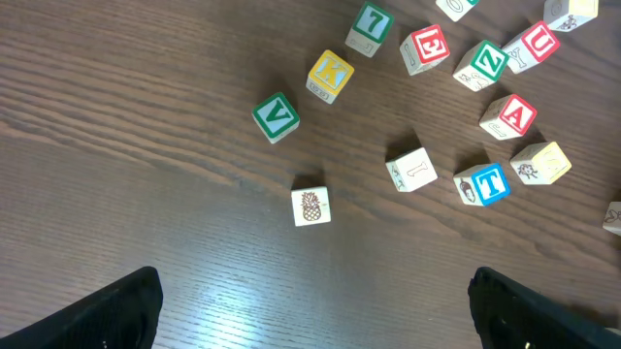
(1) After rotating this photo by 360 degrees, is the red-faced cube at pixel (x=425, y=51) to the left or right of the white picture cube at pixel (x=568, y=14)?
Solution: Left
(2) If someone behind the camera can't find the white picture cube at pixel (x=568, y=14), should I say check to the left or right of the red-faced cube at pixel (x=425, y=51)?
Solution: Right
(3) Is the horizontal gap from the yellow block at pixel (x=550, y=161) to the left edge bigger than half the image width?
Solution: Yes
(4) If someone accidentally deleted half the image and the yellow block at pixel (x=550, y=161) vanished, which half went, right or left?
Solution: Right
